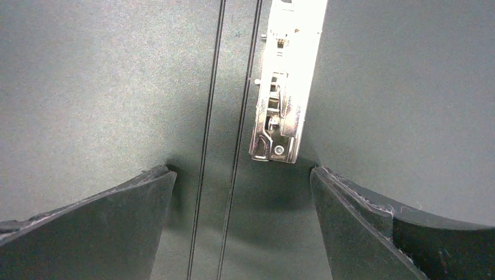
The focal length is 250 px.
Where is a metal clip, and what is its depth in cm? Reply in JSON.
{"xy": [281, 111], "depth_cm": 14.4}
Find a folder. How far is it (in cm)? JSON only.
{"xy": [87, 87], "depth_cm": 14.9}
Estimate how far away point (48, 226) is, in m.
0.058
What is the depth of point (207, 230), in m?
0.162
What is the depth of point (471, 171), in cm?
14.8
